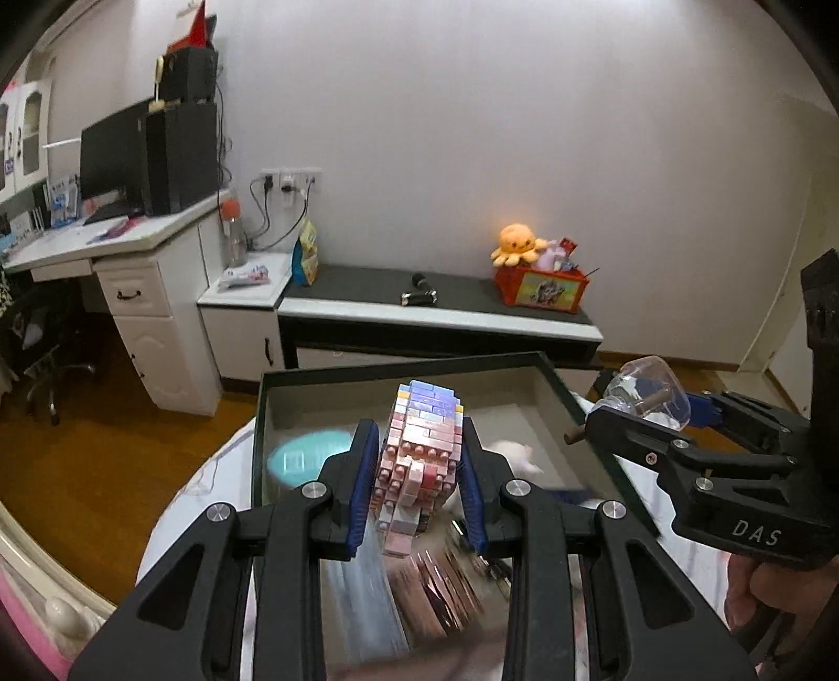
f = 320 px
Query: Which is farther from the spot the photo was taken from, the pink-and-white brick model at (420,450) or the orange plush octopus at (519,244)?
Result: orange plush octopus
